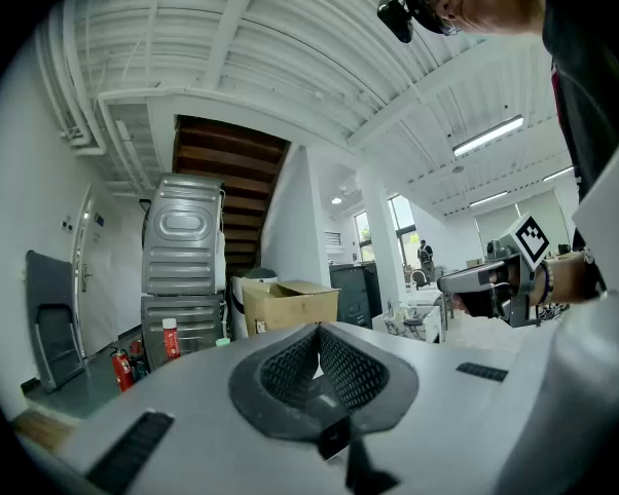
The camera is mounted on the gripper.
What distance is the point at (403, 313) from the camera at?
A) 4.84 m
B) 2.45 m
C) 1.24 m
D) 0.63 m
C
Depth check: is the point at (403, 280) in front of the point at (370, 146) from the camera's point of view?
A) No
B) Yes
B
Say the depth of the point at (270, 144).
A) 0.84 m
B) 3.09 m
C) 0.44 m
D) 1.61 m
D
Guess how far the point at (372, 162) is from the lens.
A) 4.30 m
B) 1.99 m
C) 9.29 m
D) 0.92 m
B
What's the depth of the point at (394, 259) in this frame?
A) 2.91 m
B) 1.64 m
B
the depth at the point at (294, 179)?
A) 1.81 m
B) 2.87 m
C) 4.55 m
D) 1.14 m
A
If you measured straight from the point at (394, 259) to the point at (372, 162) with a ruler, what would you get?
A) 2.96 m
B) 1.42 m
C) 6.17 m
B
Between the point at (294, 179) and the point at (370, 146), how far is it?
A) 2.15 m
B) 3.58 m
C) 1.30 m
C
